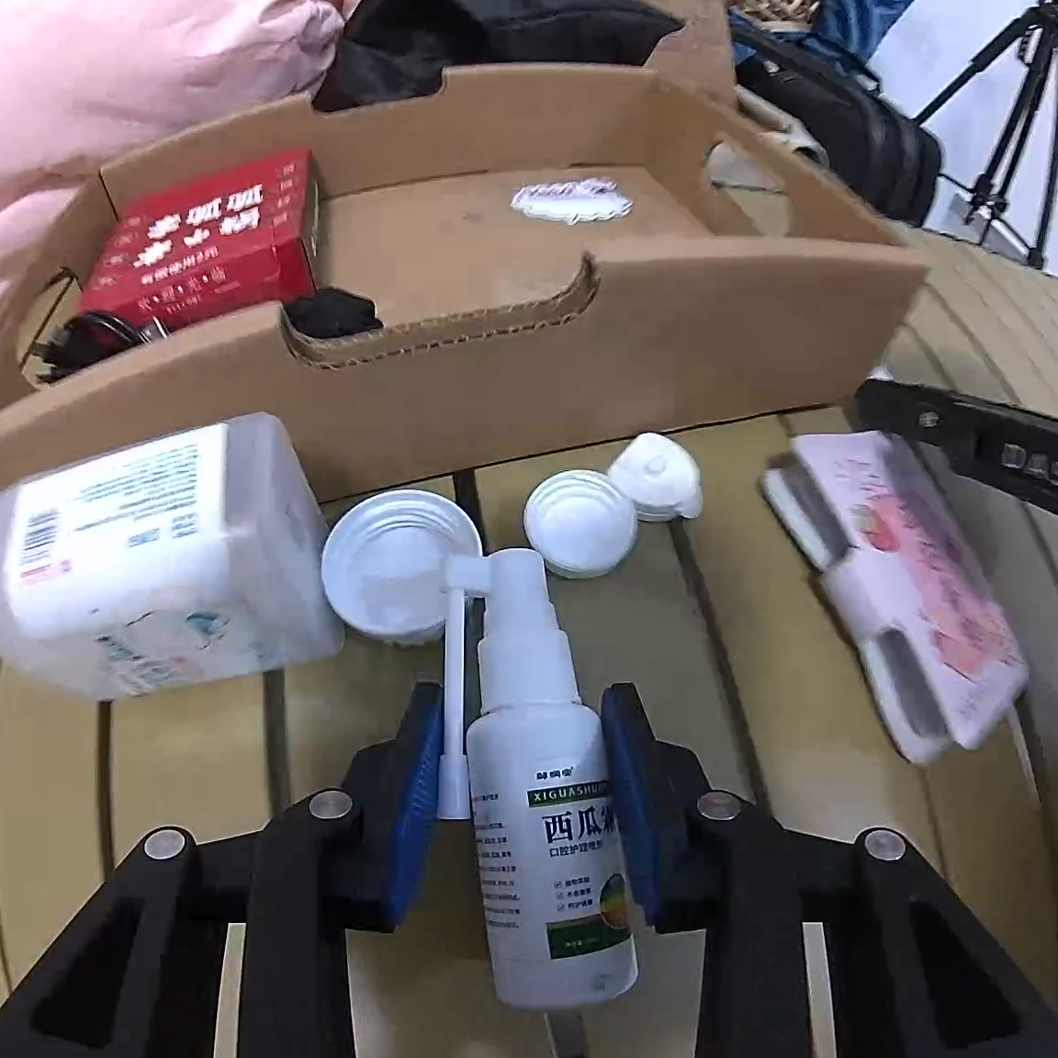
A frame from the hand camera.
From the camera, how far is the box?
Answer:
Approximately 131 mm
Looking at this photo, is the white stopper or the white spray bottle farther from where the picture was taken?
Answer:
The white stopper
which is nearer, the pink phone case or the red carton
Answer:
The pink phone case
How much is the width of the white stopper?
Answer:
Approximately 28 mm
